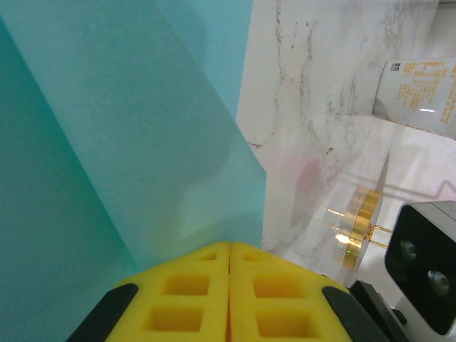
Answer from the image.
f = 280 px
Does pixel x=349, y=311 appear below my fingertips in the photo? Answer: yes
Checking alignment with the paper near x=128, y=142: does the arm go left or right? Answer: left
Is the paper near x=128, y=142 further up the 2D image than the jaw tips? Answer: yes
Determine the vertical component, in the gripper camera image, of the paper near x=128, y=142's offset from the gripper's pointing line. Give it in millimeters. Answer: 47 up
